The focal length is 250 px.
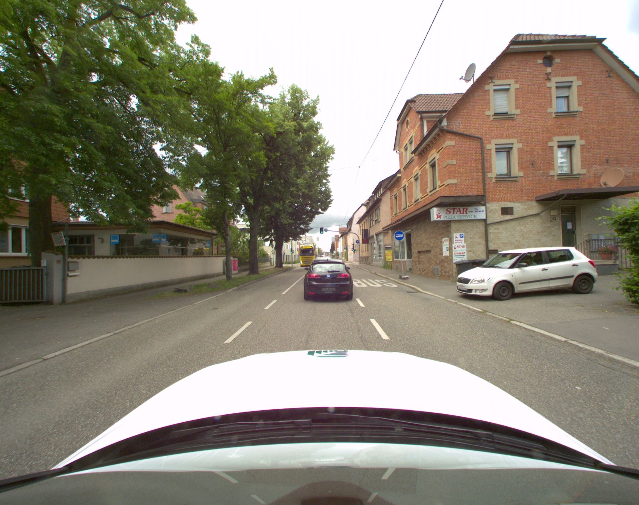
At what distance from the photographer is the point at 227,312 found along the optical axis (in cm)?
750

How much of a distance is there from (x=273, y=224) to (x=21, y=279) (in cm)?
2233

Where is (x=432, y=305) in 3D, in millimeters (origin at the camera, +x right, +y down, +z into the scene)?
(3402, 1575, 7460)

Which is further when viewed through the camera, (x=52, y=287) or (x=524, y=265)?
(x=52, y=287)

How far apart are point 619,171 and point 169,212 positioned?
40.0m

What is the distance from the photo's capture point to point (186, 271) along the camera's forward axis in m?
17.7

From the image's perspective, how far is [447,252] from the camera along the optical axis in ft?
40.5

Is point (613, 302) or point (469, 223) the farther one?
point (469, 223)

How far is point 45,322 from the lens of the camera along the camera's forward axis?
22.1ft

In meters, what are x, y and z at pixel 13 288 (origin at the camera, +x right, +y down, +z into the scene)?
(-10.86, 1.27, 9.11)

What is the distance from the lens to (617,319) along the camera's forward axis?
4849 mm

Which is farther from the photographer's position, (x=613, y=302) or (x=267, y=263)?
(x=267, y=263)

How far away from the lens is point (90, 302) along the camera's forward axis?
9851 mm

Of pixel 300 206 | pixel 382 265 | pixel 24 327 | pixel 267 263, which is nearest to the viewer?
pixel 24 327

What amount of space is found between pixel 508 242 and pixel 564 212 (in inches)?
130

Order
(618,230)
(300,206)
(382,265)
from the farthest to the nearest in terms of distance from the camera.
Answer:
(300,206) → (382,265) → (618,230)

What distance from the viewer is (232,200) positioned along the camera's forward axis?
15772 millimetres

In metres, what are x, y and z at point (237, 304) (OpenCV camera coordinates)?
(-2.78, 1.77, 8.59)

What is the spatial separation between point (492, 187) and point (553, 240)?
3817 mm

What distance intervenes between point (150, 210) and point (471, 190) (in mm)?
15002

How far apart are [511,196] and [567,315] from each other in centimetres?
853

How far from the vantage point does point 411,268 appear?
18.4 metres

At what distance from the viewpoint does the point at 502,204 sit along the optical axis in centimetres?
1191
